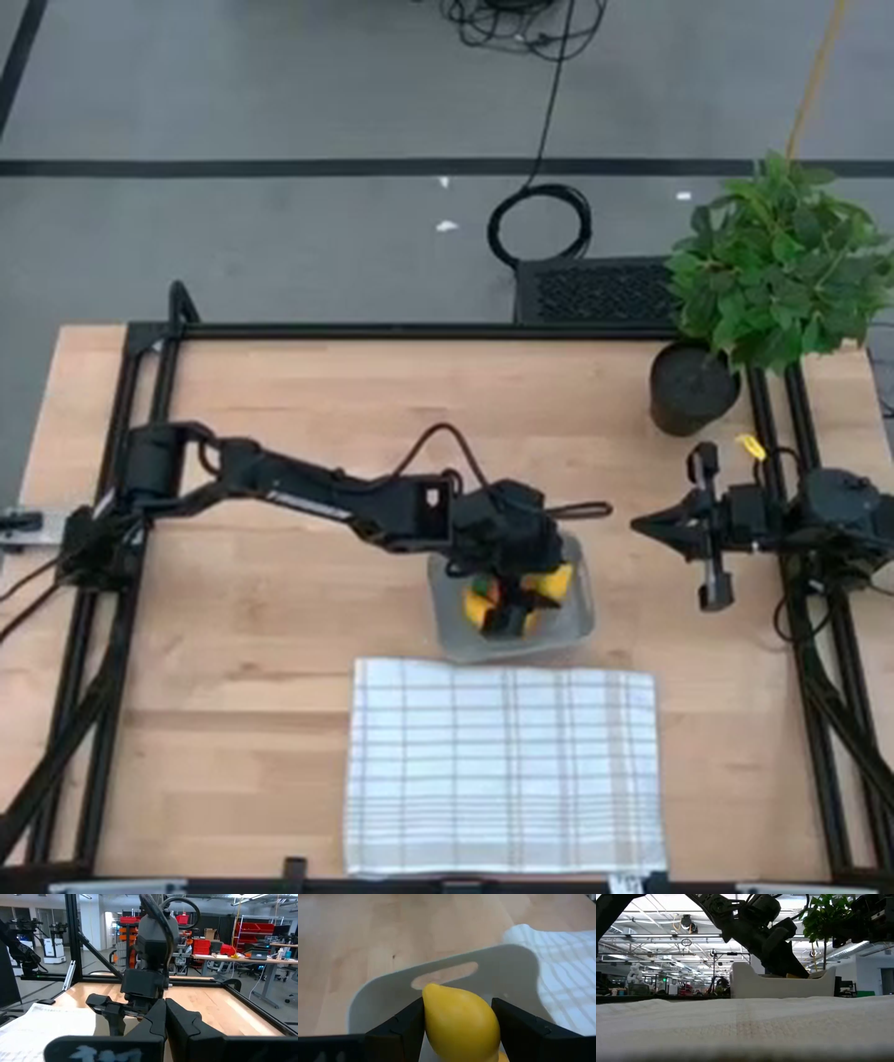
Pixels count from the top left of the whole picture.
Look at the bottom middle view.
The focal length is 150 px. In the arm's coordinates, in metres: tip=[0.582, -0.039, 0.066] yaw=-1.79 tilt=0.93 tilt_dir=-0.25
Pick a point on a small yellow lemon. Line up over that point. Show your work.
Small yellow lemon: at (460, 1024)
Where the gripper would land: (462, 1006)
Offset right in the picture: about -0.004 m
Offset up in the picture: about -0.021 m
Picture right, in the arm's axes = (cos(yaw), sin(yaw)) = (cos(-1.79), sin(-1.79)) = (-0.217, -0.976)
Picture up, in the arm's axes = (-sin(yaw), cos(yaw)) = (0.976, -0.217)
Move = offset right * picture right + offset up * picture up = -0.004 * (-0.217, -0.976) + (-0.021) * (0.976, -0.217) = (-0.020, 0.008) m
New position = tip + move = (0.582, -0.039) + (-0.020, 0.008) = (0.562, -0.031) m
Length of the move = sqrt((-0.020)^2 + 0.008^2) = 0.022 m
Lined up before the move (within 0.02 m)? 0.022 >= 0.02, so no
